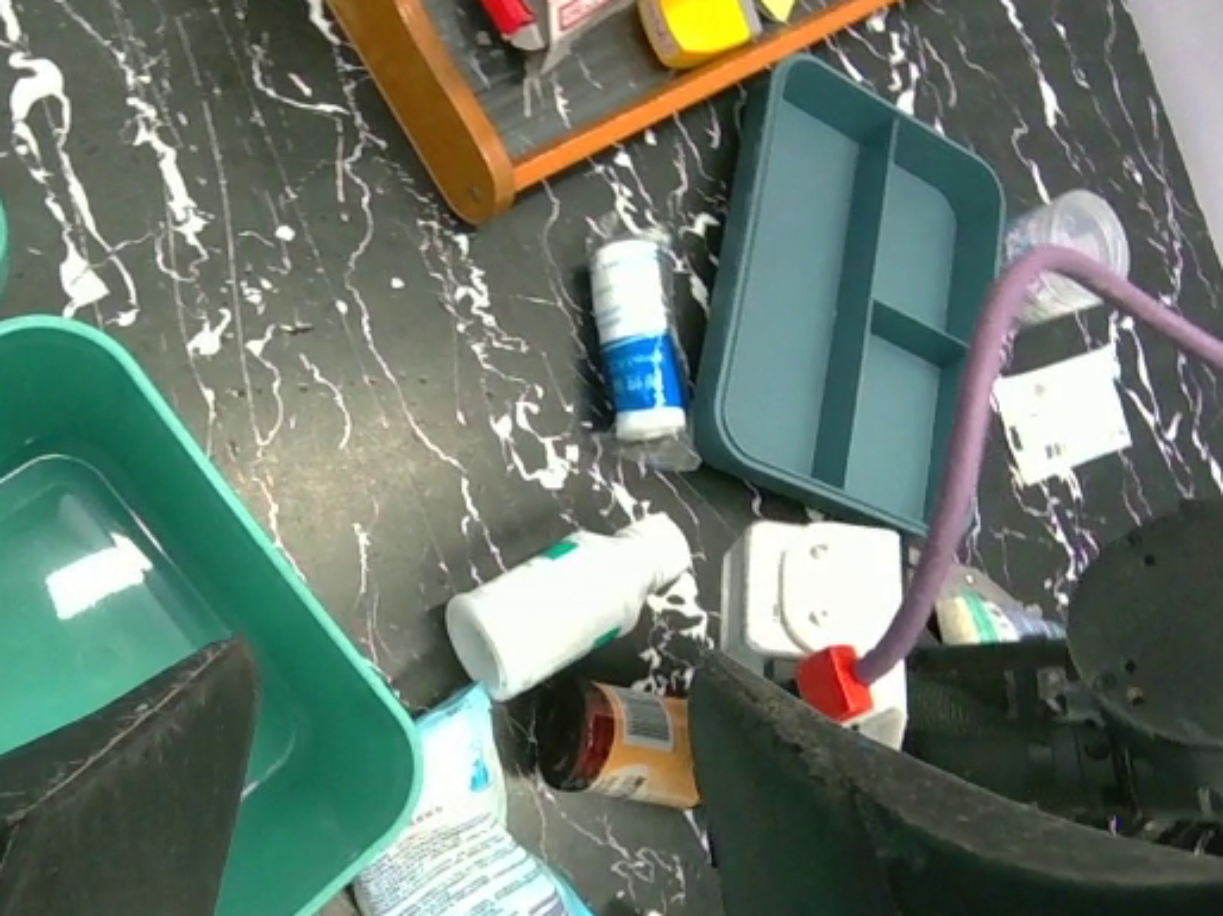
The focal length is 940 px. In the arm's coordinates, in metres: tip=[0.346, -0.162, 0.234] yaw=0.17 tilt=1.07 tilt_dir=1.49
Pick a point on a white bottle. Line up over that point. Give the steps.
White bottle: pixel (524, 626)
Where the gripper would land: (241, 677)
Error right in the image ~ 0.096 m
Error up in the image ~ 0.019 m
Image right, in the arm's axes = (cos(yaw), sin(yaw)) = (cos(0.17), sin(0.17)) = (0.986, 0.169)
Image up, in the arm's axes = (-sin(yaw), cos(yaw)) = (-0.169, 0.986)
Move = error right * image right + error up * image up = 0.096 * (0.986, 0.169) + 0.019 * (-0.169, 0.986) = (0.091, 0.035) m
Goal = tip + move = (0.346, -0.162) + (0.091, 0.035) = (0.437, -0.127) m
Distance to move = sqrt(0.091**2 + 0.035**2) = 0.097 m
Already lined up (within 0.02 m)? 0.097 >= 0.02, so no
